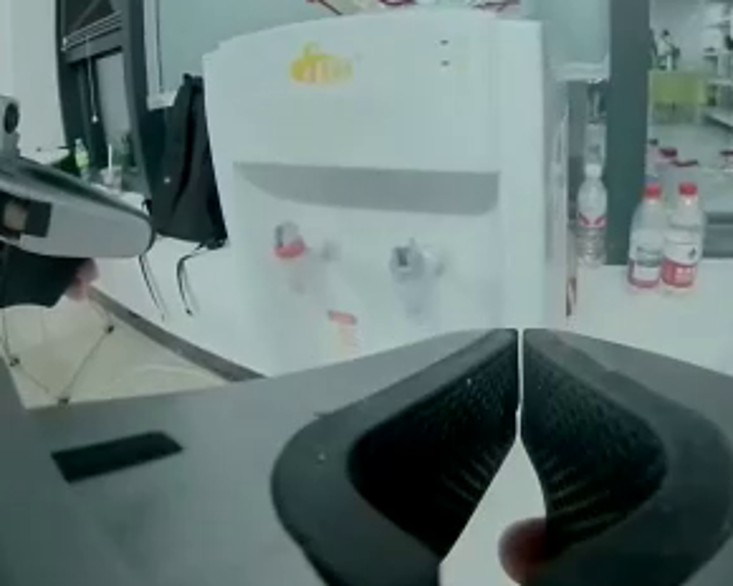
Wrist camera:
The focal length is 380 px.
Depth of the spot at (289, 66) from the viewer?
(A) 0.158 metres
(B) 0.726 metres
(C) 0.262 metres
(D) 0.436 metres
(C)
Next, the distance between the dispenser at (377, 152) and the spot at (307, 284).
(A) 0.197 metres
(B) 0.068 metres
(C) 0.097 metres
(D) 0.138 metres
(A)
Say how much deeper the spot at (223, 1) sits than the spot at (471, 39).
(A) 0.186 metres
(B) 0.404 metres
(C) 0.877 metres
(C)
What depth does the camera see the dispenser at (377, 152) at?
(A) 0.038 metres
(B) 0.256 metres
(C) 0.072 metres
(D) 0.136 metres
(B)
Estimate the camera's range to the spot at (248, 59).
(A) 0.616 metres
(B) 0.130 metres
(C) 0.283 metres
(C)
